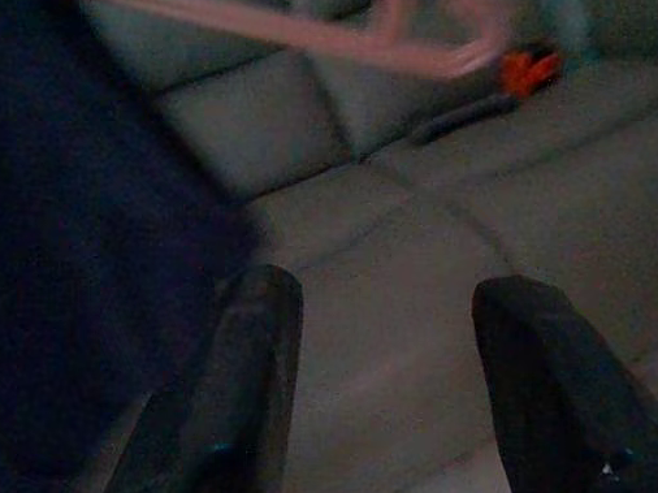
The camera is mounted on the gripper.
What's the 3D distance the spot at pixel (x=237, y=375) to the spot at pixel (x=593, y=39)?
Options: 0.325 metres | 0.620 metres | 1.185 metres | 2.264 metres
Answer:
1.185 metres
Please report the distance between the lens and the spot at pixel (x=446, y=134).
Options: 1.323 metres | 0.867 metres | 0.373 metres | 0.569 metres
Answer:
0.867 metres
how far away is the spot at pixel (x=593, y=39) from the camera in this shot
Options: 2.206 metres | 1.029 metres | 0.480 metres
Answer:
1.029 metres
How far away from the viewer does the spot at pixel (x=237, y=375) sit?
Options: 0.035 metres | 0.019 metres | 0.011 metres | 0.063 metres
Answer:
0.063 metres
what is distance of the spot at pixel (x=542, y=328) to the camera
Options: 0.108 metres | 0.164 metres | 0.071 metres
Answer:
0.071 metres
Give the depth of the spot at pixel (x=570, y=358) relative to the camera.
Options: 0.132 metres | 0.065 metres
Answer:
0.065 metres
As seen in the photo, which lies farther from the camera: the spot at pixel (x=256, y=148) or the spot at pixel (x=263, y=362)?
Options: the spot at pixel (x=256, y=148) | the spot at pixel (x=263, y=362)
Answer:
the spot at pixel (x=256, y=148)
